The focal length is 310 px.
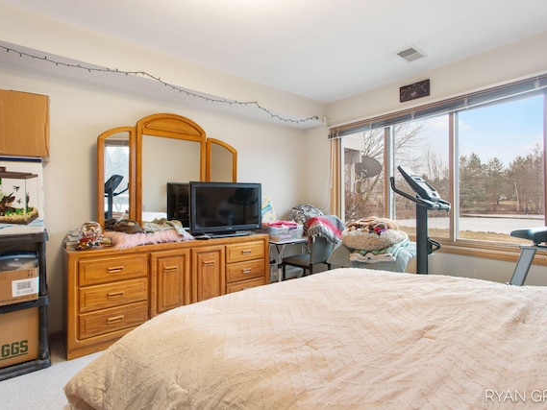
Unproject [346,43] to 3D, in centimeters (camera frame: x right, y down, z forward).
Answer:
(63, -138, 261)

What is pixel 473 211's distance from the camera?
2.89 metres

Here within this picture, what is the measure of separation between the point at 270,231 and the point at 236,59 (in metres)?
1.82

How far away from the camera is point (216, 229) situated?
3124 millimetres

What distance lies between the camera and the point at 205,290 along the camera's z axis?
2832mm

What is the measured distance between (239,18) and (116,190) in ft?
5.92

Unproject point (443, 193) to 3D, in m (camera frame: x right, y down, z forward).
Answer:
(1.75, -0.12, 3.09)

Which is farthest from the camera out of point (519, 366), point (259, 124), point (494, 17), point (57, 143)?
point (259, 124)

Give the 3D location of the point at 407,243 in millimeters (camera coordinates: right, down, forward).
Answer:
(1307, 376, 2953)

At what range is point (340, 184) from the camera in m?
4.01

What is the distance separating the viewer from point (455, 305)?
1183 mm

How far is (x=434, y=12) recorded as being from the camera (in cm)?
216

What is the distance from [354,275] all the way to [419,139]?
229 centimetres

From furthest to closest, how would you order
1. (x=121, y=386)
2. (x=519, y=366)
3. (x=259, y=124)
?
(x=259, y=124), (x=121, y=386), (x=519, y=366)

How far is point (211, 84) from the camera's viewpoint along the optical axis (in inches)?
123

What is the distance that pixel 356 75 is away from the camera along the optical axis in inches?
127

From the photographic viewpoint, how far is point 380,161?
146 inches

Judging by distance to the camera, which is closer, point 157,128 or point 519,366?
point 519,366

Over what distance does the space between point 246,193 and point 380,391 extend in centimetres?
279

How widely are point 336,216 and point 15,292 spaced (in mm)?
3156

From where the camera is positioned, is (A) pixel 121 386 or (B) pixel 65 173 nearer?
(A) pixel 121 386

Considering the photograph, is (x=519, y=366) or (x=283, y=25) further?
(x=283, y=25)

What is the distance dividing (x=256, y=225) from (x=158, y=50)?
75.9 inches
